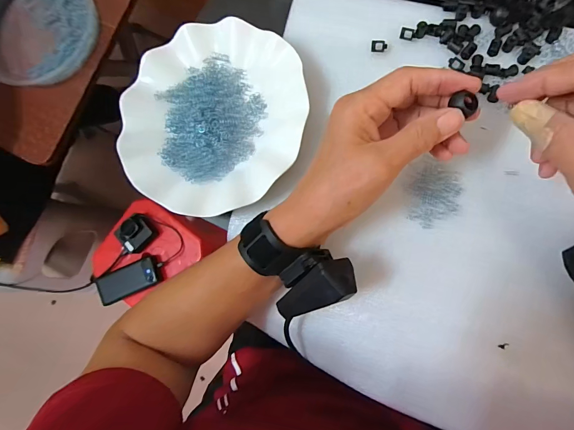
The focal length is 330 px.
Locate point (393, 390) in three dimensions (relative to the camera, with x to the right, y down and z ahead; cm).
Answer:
(9.8, 15.9, 29.1)

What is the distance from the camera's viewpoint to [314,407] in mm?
382

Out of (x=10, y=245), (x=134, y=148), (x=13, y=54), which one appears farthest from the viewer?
(x=10, y=245)

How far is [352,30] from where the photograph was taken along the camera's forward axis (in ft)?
1.050

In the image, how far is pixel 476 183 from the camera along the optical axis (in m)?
0.269

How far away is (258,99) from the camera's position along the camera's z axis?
321 millimetres

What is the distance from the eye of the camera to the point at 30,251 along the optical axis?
92.9 cm

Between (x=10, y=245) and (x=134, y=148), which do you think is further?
(x=10, y=245)

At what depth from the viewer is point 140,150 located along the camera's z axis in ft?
1.116

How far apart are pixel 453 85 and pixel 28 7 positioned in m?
0.841

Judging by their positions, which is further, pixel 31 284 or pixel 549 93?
pixel 31 284

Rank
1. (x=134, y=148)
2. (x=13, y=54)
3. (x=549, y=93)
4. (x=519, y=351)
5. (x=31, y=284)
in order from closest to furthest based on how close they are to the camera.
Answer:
(x=549, y=93) < (x=519, y=351) < (x=134, y=148) < (x=13, y=54) < (x=31, y=284)

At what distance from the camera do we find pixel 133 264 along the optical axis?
869 millimetres

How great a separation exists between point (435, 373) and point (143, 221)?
0.769 m

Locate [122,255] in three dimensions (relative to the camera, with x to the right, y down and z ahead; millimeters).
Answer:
(-406, 101, 883)

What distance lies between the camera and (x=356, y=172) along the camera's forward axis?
0.676 feet

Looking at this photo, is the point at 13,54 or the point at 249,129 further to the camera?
the point at 13,54

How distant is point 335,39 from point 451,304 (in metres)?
0.271

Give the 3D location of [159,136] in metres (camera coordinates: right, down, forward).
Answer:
(-0.122, -0.077, 0.339)

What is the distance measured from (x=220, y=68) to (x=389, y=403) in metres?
0.356

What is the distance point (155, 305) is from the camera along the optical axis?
1.042ft

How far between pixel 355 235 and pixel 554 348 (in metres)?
0.181

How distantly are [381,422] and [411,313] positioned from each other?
197 mm
